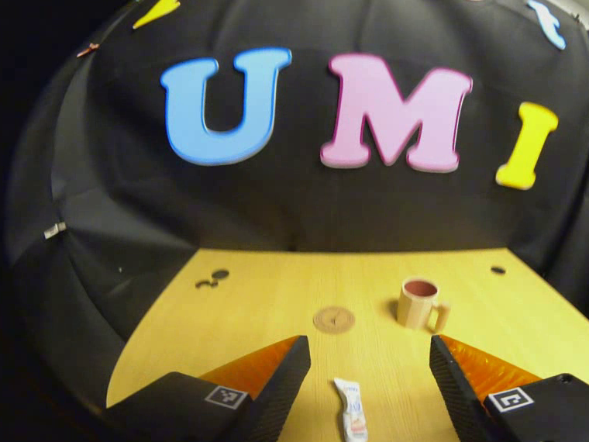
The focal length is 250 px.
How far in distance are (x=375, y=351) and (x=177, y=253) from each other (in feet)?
2.245

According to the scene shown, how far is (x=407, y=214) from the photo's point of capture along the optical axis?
2.071ft

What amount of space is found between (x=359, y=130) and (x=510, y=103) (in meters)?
0.444

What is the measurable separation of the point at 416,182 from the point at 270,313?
1.687 feet

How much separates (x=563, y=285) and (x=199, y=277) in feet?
4.406

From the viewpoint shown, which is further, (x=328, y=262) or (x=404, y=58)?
(x=328, y=262)

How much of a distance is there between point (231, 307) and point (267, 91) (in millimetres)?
568

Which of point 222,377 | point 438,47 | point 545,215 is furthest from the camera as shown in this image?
point 545,215

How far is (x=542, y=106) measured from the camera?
37.0 cm

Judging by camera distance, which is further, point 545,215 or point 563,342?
point 545,215

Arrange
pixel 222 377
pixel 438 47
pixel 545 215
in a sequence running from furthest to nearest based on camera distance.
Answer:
1. pixel 545 215
2. pixel 438 47
3. pixel 222 377

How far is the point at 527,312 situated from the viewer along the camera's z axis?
35.5 centimetres

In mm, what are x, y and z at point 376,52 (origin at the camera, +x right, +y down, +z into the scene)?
(148, -455, 437)

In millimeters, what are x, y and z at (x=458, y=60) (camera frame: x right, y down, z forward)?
(358, -474, 397)

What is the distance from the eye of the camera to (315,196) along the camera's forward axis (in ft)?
2.079

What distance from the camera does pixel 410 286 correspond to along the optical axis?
456 mm

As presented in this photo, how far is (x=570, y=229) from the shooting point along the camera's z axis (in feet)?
1.615

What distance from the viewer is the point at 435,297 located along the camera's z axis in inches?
15.51

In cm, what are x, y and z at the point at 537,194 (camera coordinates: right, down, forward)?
(76.1, -11.3, 50.7)

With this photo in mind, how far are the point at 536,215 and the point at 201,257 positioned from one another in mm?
1163

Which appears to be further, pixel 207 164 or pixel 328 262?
pixel 328 262

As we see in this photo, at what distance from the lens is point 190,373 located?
357mm

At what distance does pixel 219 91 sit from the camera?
525 millimetres
